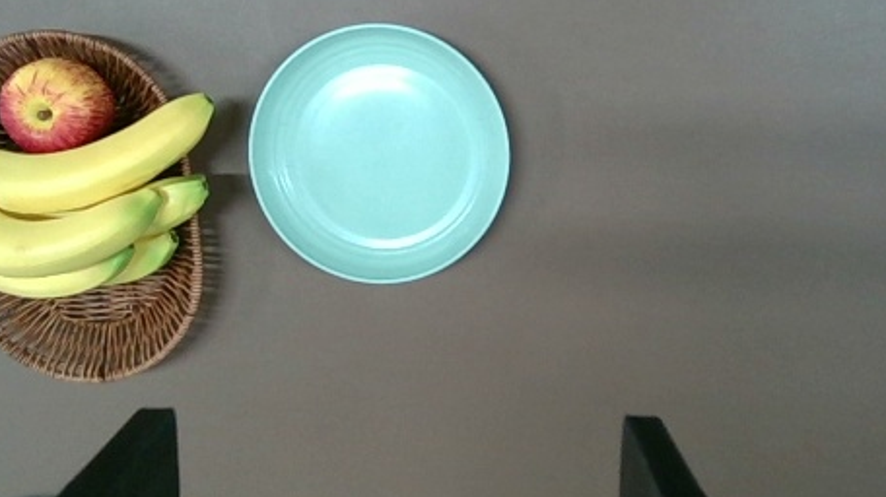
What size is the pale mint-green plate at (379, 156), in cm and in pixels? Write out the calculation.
True size ≈ 19.7 cm
Opposite edges: (249, 153), (508, 153)
Size in the image = 508 - 249 = 259 px
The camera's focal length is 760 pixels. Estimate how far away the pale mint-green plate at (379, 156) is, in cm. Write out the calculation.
Distance = focal length × true size / size in the image = 760 × 19.7 / 259 = 57.8 cm
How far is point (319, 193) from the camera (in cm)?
59.4
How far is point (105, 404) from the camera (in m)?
0.641
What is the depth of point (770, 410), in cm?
61.1
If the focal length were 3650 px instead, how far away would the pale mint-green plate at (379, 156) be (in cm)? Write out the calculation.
Distance = focal length × true size / size in the image = 3650 × 19.7 / 259 = 277.6 cm
